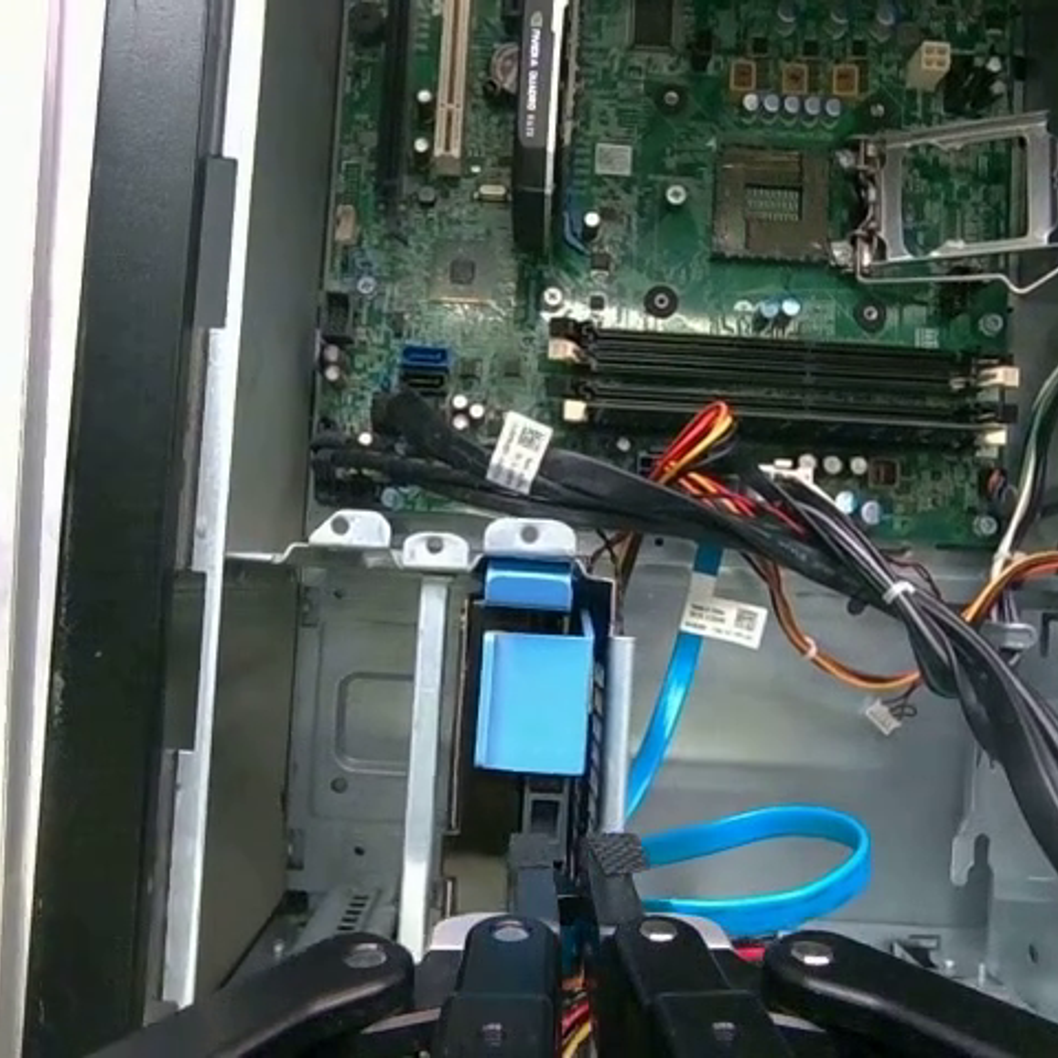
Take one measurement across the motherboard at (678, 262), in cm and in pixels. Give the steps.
True size ≈ 23.3 cm
Edge pixels: (328, 249), (993, 274)
Apparent size = √((993 - 328)² + (274 - 249)²) = 665 px
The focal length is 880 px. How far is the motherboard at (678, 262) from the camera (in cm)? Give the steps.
Depth = focal length · true size / apparent size = 880 · 23.3 / 665 = 30.8 cm
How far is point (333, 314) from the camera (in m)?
0.304
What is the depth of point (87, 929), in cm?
14.8
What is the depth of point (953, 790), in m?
0.320
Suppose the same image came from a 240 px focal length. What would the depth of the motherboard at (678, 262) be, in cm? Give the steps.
Depth = focal length · true size / apparent size = 240 · 23.3 / 665 = 8.4 cm
